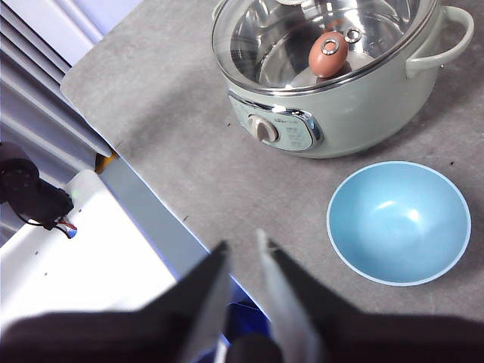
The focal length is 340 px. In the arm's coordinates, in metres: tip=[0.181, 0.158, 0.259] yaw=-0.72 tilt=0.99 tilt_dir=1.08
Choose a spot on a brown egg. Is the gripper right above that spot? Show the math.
Brown egg: pixel (328, 53)
Going straight down, the gripper lands at: (329, 341)
Offset right in the image ≈ 0.046 m
Offset up in the image ≈ 0.284 m
Image right, in the arm's axes = (cos(yaw), sin(yaw)) = (cos(-0.72), sin(-0.72)) = (0.752, -0.659)
Image up, in the arm's axes = (-sin(yaw), cos(yaw)) = (0.659, 0.752)
Move = offset right × image right + offset up × image up = 0.046 × (0.752, -0.659) + 0.284 × (0.659, 0.752) = (0.222, 0.183) m
Target = tip + move = (0.181, 0.158) + (0.222, 0.183) = (0.403, 0.341) m
Distance to move = √(0.222² + 0.183²) = 0.288 m
Lined up (within 0.02 m)? 0.288 ≥ 0.02, so no
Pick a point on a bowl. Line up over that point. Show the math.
Bowl: pixel (398, 218)
Going straight down, the gripper lands at: (329, 341)
Offset right in the image ≈ 0.087 m
Offset up in the image ≈ 0.110 m
Image right, in the arm's axes = (cos(yaw), sin(yaw)) = (cos(-0.72), sin(-0.72)) = (0.752, -0.659)
Image up, in the arm's axes = (-sin(yaw), cos(yaw)) = (0.659, 0.752)
Move = offset right × image right + offset up × image up = 0.087 × (0.752, -0.659) + 0.110 × (0.659, 0.752) = (0.138, 0.025) m
Target = tip + move = (0.181, 0.158) + (0.138, 0.025) = (0.319, 0.183) m
Distance to move = √(0.138² + 0.025²) = 0.140 m
Lined up already (within 0.02 m)? 0.140 ≥ 0.02, so no
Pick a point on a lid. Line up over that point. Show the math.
Lid: pixel (262, 38)
Going straight down, the gripper lands at: (329, 341)
Offset right in the image ≈ -0.032 m
Offset up in the image ≈ 0.351 m
Image right, in the arm's axes = (cos(yaw), sin(yaw)) = (cos(-0.72), sin(-0.72)) = (0.752, -0.659)
Image up, in the arm's axes = (-sin(yaw), cos(yaw)) = (0.659, 0.752)
Move = offset right × image right + offset up × image up = -0.032 × (0.752, -0.659) + 0.351 × (0.659, 0.752) = (0.207, 0.285) m
Target = tip + move = (0.181, 0.158) + (0.207, 0.285) = (0.388, 0.443) m
Distance to move = √(0.207² + 0.285²) = 0.352 m
Lined up already (within 0.02 m)? 0.352 ≥ 0.02, so no
